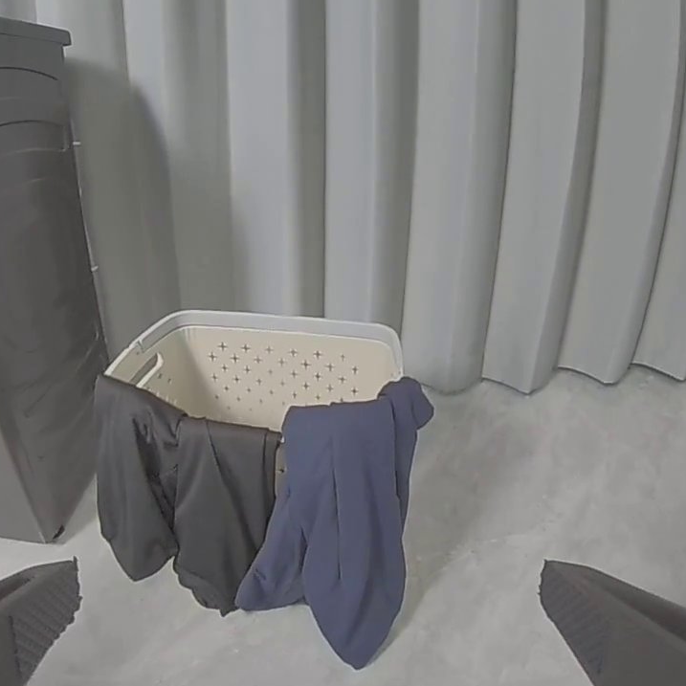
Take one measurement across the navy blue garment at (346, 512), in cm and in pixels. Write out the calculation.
Physical span: about 15.0 cm
Endpoints: (278, 494), (402, 528)
Span in the image = sqrt((402 - 278)^2 + (528 - 494)^2) = 129 px
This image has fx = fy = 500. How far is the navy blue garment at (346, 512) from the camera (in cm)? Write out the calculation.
Depth = focal length * physical span / span in the image = 500 * 15.0 / 129 = 58.1 cm
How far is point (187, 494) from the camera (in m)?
0.585
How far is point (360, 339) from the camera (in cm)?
75.9
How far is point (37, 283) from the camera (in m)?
0.751
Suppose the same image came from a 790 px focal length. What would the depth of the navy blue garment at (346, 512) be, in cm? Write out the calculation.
Depth = focal length * physical span / span in the image = 790 * 15.0 / 129 = 91.9 cm
